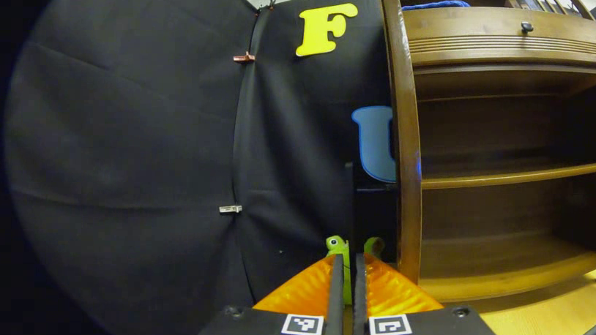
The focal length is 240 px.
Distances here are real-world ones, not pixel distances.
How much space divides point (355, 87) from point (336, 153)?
0.995ft

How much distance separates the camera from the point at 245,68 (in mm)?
967

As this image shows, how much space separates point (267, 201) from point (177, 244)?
42.6cm

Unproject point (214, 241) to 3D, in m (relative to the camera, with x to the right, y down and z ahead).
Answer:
(-0.323, 0.316, 0.808)

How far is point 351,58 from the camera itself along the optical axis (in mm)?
826

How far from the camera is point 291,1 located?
95.5 cm

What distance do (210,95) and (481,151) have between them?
3.172ft

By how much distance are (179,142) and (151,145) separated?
0.107m

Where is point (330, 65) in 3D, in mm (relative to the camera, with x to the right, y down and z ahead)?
(117, -468, 859)

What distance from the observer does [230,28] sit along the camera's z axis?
2.761 feet

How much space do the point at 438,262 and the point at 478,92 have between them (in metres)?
0.543

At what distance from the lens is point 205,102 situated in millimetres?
786

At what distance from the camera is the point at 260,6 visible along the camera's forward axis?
1.030 m

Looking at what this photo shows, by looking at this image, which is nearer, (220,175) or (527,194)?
(527,194)

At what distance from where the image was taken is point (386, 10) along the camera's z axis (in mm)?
144

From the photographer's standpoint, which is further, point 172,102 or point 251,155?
point 251,155

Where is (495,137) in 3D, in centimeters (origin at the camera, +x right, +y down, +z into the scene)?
(60.2, -9.3, 52.9)

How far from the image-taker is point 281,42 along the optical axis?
0.946 m

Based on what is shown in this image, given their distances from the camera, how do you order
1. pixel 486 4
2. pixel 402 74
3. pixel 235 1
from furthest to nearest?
pixel 235 1 > pixel 486 4 > pixel 402 74

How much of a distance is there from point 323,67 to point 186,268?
3.290ft

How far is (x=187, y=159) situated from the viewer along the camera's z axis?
72.7 cm

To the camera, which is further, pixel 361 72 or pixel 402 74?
pixel 361 72

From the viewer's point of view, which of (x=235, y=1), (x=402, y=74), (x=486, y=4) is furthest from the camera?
(x=235, y=1)
